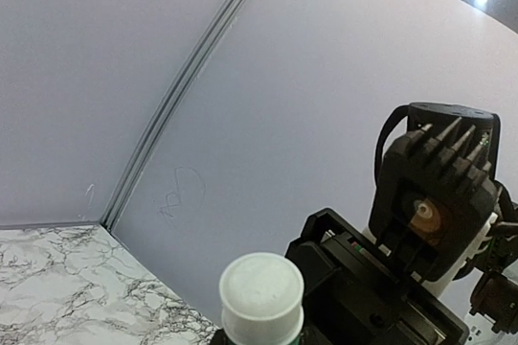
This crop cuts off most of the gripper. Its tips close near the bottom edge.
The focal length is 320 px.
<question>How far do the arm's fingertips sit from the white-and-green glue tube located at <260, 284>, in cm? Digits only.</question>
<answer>4.4</answer>
